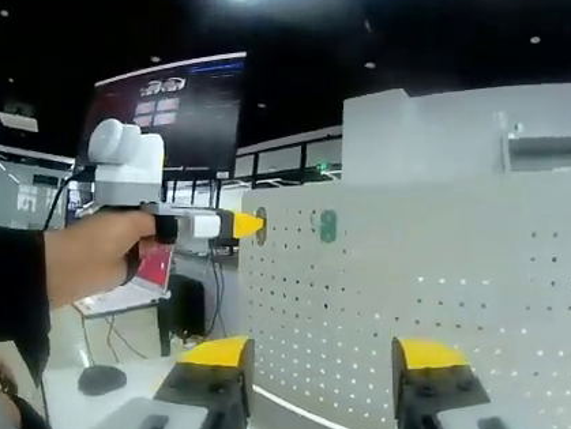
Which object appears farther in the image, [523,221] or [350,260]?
[350,260]

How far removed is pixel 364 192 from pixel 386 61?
2620mm

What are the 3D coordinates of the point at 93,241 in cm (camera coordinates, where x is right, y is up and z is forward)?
(-16.2, -2.4, 20.2)

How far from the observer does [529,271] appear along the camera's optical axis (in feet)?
0.690

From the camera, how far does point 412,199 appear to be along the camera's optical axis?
309mm

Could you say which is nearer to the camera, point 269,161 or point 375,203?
point 375,203

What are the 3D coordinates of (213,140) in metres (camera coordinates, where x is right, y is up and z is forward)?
(-0.180, 0.178, 0.677)

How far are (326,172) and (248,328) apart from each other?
3.822m

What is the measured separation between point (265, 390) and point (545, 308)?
0.457 m

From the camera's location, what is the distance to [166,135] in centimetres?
70.3

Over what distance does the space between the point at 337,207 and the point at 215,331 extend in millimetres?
2420

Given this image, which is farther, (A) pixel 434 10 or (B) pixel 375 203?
(A) pixel 434 10

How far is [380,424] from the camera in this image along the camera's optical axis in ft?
0.990

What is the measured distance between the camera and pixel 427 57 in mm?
2139

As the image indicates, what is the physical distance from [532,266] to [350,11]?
7.698 ft

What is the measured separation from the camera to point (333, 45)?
2.291 metres

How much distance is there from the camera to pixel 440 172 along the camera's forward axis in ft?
8.105

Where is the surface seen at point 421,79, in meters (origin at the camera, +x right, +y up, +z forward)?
(1.357, 1.379, 2.459)

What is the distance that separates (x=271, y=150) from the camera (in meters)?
4.864

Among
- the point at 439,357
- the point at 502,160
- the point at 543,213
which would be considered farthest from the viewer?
the point at 502,160

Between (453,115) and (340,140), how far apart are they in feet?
6.059

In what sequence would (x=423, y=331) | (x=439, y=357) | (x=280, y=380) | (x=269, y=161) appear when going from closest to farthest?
(x=439, y=357)
(x=423, y=331)
(x=280, y=380)
(x=269, y=161)

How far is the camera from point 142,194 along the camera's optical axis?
0.230 metres
